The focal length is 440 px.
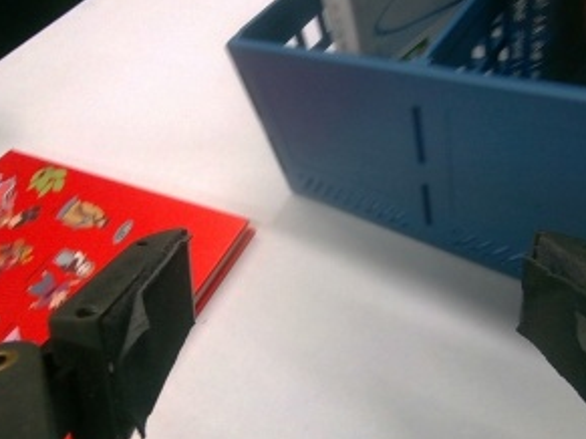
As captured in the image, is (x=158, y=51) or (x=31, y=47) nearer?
(x=158, y=51)

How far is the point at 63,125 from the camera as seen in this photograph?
0.377 meters

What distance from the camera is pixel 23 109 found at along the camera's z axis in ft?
1.379

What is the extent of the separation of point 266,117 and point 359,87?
6.3 centimetres

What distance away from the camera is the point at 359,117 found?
0.521 feet

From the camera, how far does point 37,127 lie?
1.276ft

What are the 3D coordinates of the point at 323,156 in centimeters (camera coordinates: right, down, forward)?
(1.4, -2.8, 19.4)

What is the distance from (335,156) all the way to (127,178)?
172 mm

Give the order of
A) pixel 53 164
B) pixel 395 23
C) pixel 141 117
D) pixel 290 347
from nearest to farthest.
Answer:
pixel 290 347, pixel 395 23, pixel 53 164, pixel 141 117

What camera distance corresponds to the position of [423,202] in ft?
0.567

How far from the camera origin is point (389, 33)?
0.221 m

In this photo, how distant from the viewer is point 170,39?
421 mm

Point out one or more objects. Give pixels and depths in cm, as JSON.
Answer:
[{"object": "red book", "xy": [13, 252], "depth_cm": 26.5}, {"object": "rack", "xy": [536, 172], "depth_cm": 12.6}]

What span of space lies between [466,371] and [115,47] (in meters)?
0.443

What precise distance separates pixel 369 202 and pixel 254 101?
2.69 inches

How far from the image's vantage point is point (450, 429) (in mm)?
147

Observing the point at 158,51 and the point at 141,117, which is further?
the point at 158,51

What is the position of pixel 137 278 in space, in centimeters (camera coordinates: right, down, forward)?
(-2.7, 1.0, 7.6)
